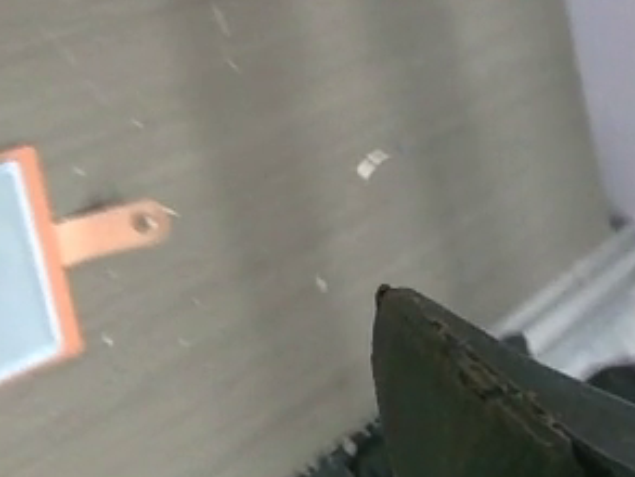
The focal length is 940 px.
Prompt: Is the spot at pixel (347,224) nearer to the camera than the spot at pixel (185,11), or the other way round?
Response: spot at pixel (185,11)

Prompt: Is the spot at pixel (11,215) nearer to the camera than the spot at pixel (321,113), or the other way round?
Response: spot at pixel (11,215)

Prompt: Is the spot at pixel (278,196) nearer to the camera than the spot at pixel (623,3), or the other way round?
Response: spot at pixel (278,196)

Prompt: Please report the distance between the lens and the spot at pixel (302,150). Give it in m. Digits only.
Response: 0.571

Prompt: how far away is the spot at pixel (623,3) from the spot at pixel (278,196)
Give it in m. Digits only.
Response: 0.396

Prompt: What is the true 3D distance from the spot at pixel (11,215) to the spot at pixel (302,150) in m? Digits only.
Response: 0.205

